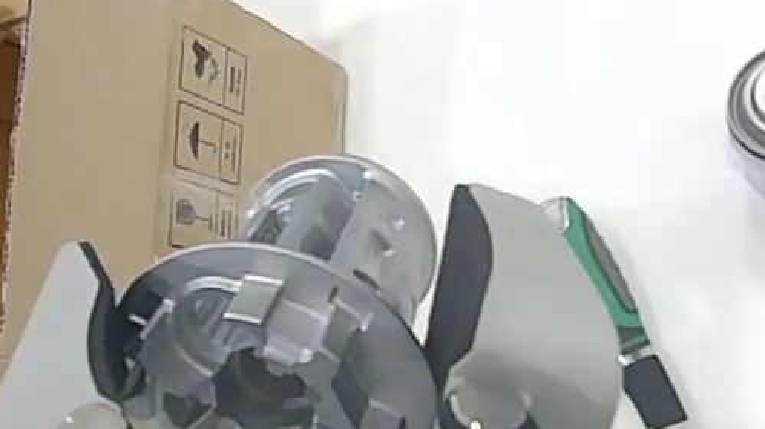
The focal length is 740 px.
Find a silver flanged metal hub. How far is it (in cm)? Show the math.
Position in the image: (287, 385)
Opposite edges: (135, 343), (417, 343)
Size in the image = 417 - 135 = 282 px
Actual size ≈ 4.2 cm
Depth = focal length × actual size / size in the image = 740 × 4.2 / 282 = 11.0 cm
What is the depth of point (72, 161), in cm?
27.8
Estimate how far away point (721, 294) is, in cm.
34.1
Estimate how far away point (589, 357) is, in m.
0.094
